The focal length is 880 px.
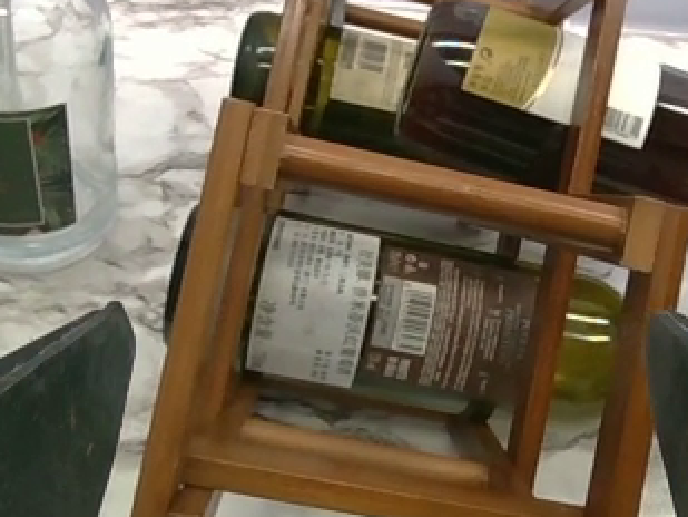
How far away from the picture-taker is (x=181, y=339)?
22.8 centimetres

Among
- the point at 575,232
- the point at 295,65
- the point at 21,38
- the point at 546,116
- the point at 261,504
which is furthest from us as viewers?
the point at 261,504

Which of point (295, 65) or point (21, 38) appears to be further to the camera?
point (21, 38)

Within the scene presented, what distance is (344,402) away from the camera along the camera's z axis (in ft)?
1.460

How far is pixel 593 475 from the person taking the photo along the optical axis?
0.244 metres

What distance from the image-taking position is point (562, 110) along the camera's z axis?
1.172ft

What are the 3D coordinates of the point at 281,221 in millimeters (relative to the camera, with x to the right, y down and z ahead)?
(-26, -16, 375)

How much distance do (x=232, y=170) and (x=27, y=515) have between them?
123 mm

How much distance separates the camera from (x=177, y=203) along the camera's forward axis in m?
0.534

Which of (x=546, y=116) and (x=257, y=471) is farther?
(x=546, y=116)

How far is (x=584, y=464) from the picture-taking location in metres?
0.452

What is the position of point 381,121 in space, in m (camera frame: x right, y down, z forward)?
(0.016, -0.057, 0.359)

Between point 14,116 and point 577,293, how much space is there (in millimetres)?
265

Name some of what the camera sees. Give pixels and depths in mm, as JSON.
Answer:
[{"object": "wine rack", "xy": [441, 186], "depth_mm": 232}]

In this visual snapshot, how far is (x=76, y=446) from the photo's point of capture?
0.132 metres

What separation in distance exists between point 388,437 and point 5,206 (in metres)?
0.217

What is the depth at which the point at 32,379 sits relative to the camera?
0.387ft

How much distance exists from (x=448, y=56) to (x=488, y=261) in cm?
9.0
